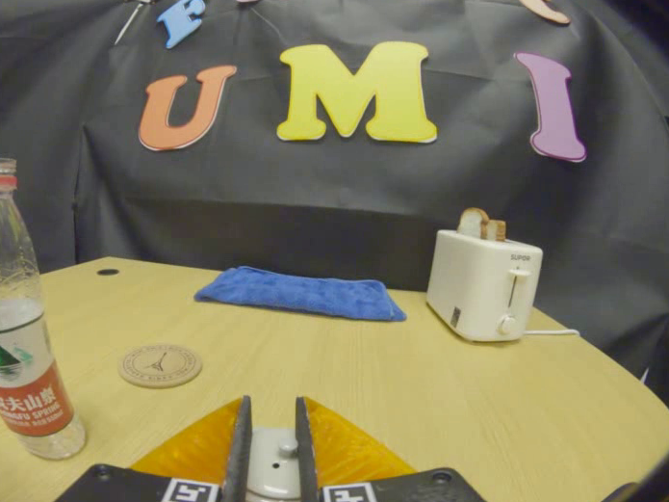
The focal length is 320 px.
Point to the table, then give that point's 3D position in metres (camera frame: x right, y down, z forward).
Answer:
(433, 396), at (0.107, 0.163, 0.269)

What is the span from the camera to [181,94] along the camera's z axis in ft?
2.350

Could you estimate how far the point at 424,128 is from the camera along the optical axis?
590mm

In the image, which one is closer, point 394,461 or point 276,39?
point 394,461

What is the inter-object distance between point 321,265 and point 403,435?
1.623ft

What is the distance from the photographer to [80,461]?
10.1 centimetres

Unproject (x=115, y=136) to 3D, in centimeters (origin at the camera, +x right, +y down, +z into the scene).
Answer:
(-67.1, -43.8, 73.4)

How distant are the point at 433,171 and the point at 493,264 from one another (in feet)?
0.946

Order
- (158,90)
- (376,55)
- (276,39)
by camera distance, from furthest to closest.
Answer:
(158,90) → (276,39) → (376,55)

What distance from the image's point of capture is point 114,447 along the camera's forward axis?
0.426ft

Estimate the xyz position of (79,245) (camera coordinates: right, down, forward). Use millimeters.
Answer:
(-870, -40, 793)

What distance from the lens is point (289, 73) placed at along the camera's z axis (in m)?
0.651

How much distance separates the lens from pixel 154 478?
0.050m

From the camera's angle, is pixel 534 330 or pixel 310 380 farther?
pixel 534 330

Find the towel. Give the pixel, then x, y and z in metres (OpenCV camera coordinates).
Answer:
[303, 293], at (-0.053, 0.084, 0.533)

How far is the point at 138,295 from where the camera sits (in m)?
0.466

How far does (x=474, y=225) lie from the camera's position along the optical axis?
19.69 inches

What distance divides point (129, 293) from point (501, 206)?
762mm

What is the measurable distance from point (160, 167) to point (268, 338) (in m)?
0.654

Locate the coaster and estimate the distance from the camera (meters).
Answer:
(160, 364), 0.258 meters

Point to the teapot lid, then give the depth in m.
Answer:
(273, 463), 0.082 m

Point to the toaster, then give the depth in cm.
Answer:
(483,285), 39.9 cm
